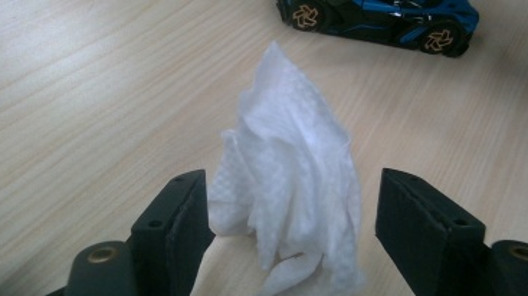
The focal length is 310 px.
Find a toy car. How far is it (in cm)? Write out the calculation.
Position in the image: (429, 25)
Edge pixels: (298, 28), (474, 28)
Apparent size = 474 - 298 = 176 px
Actual size ≈ 11.5 cm
Depth = focal length * actual size / apparent size = 310 * 11.5 / 176 = 20.3 cm
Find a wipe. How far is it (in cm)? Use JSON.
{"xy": [285, 190], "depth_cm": 10.5}
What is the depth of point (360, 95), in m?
0.19
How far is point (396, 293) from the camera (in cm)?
13.3
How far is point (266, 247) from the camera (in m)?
0.11
